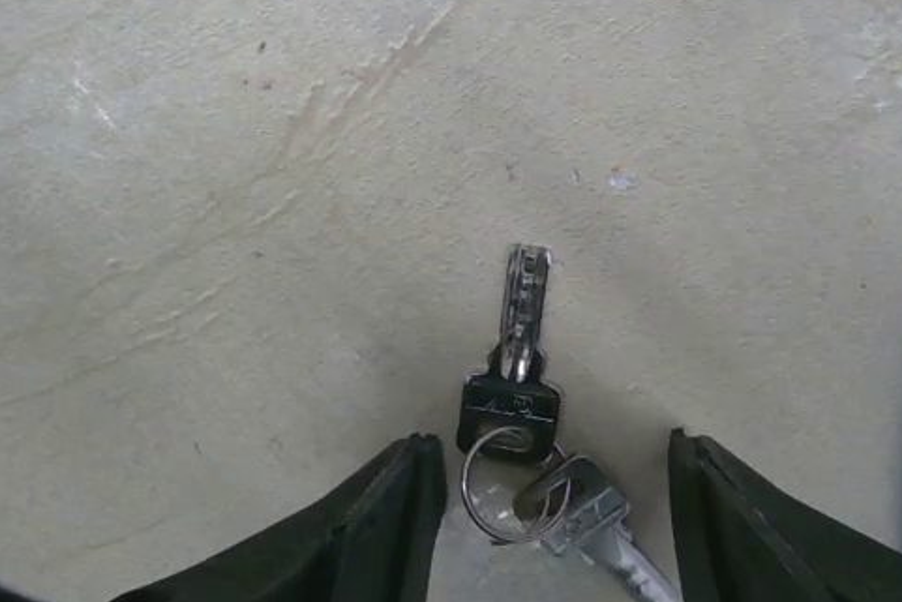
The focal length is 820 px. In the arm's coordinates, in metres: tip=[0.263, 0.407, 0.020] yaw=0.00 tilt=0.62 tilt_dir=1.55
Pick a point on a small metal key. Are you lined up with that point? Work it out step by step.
Small metal key: at (593, 535)
Spot straight below the gripper: (555, 425)
Offset right in the picture ≈ 0.007 m
Offset up in the picture ≈ -0.022 m
Picture right, in the arm's axes = (cos(yaw), sin(yaw)) = (cos(0.00), sin(0.00)) = (1.000, 0.000)
Picture up, in the arm's axes = (-sin(yaw), cos(yaw)) = (0.000, 1.000)
Move = offset right × picture right + offset up × picture up = 0.007 × (1.000, 0.000) + (-0.022) × (0.000, 1.000) = (0.007, -0.022) m
Goal = tip + move = (0.263, 0.407) + (0.007, -0.022) = (0.270, 0.385) m
Distance to move = √(0.007² + (-0.022)²) = 0.023 m
Lined up (within 0.02 m)? 0.023 ≥ 0.02, so no
